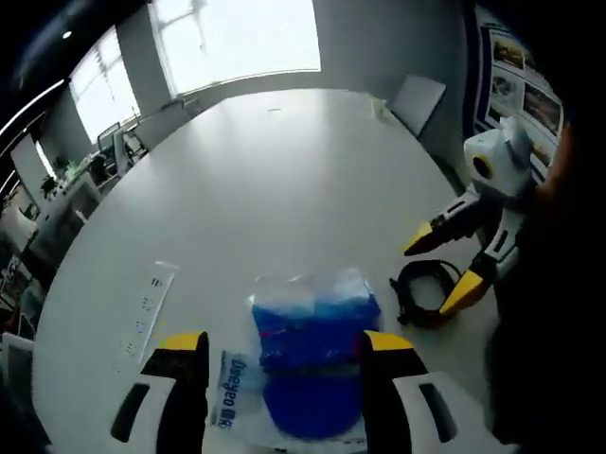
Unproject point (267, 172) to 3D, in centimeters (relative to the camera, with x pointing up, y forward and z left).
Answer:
(16.0, 45.5, 6.2)

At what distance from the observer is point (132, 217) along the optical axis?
46.5cm

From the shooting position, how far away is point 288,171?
0.445m

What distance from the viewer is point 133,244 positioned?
1.272ft

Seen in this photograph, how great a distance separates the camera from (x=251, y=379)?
0.647 feet

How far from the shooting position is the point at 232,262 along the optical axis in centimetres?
31.5

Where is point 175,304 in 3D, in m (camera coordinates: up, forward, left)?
(-0.106, 0.280, 0.195)

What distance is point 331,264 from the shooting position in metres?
0.288

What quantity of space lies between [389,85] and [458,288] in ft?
6.823

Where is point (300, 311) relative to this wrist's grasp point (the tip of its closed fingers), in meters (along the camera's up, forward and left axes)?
(-0.023, 0.074, -0.010)

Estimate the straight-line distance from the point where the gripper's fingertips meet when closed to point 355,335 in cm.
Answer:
10.5

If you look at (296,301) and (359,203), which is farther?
(359,203)

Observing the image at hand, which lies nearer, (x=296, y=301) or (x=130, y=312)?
(x=296, y=301)

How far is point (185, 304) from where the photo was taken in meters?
0.278

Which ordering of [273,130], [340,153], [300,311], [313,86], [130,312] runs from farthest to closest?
1. [313,86]
2. [273,130]
3. [340,153]
4. [130,312]
5. [300,311]

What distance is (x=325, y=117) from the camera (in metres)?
0.665

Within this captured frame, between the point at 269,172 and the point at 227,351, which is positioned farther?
the point at 269,172

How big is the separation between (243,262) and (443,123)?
2118 millimetres

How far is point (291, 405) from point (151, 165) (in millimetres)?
969

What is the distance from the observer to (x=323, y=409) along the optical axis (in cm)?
16.4

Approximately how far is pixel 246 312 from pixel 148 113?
3.154 metres

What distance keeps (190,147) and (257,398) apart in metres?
0.856

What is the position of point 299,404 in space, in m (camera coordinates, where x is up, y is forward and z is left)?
(-0.185, 0.171, -0.007)

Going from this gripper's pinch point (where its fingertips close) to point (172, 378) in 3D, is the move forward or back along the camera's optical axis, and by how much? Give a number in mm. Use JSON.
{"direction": "back", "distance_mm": 73}

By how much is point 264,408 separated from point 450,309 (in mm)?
224

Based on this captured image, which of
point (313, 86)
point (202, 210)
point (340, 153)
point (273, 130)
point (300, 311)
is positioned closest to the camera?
point (300, 311)

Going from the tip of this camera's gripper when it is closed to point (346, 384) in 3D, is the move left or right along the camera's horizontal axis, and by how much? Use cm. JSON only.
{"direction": "right", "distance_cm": 6.3}
